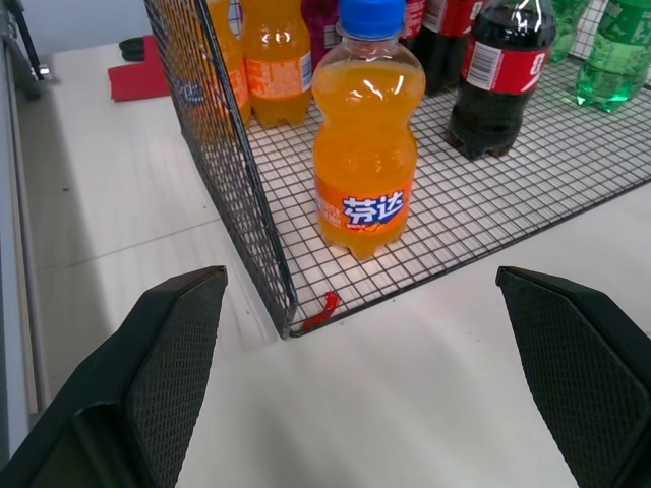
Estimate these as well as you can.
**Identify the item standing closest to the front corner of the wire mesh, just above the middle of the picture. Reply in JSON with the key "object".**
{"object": "bottle of orange soda"}

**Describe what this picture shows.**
A black two-fingered gripper is in front of a black wire mesh rack holding bottles of orange, dark and green drinks on a white surface.

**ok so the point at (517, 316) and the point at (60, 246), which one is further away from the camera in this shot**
The point at (60, 246).

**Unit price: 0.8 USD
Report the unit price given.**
The unit price is 0.8 USD.

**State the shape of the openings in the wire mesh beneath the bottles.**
Small squares

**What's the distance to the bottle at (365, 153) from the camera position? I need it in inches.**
8.8 inches.

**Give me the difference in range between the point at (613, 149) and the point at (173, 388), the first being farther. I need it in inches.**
12.0 inches.

